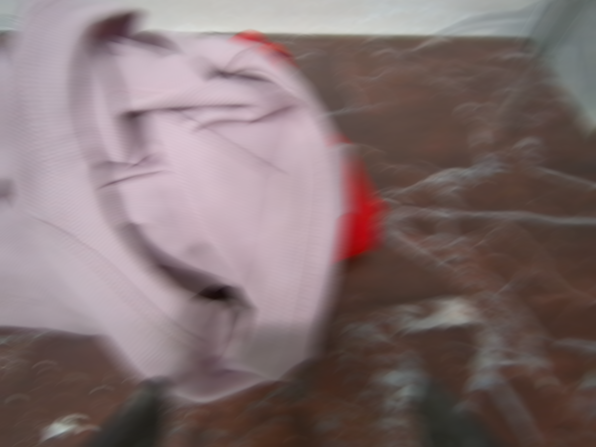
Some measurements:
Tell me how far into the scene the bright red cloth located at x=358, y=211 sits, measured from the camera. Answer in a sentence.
Measured from the camera, the bright red cloth located at x=358, y=211 is 19.7 centimetres away.
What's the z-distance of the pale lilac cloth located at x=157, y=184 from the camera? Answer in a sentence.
Looking through the camera, the pale lilac cloth located at x=157, y=184 is about 15.1 centimetres away.
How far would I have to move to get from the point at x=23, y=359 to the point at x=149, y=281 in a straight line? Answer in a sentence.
Going straight from the point at x=23, y=359 to the point at x=149, y=281 covers 11.6 centimetres.
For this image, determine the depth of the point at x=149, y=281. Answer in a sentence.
Looking through the camera, the point at x=149, y=281 is about 13.6 centimetres away.
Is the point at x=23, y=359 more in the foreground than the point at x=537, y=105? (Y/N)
Y
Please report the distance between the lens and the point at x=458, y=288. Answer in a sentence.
The point at x=458, y=288 has a depth from the camera of 20.8 centimetres.
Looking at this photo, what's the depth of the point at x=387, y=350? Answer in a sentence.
Measured from the camera, the point at x=387, y=350 is 18.5 centimetres away.
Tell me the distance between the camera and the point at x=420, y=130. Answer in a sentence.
From the viewpoint of this photo, the point at x=420, y=130 is 28.9 centimetres away.
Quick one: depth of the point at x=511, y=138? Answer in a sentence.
The range from the camera to the point at x=511, y=138 is 28.7 centimetres.
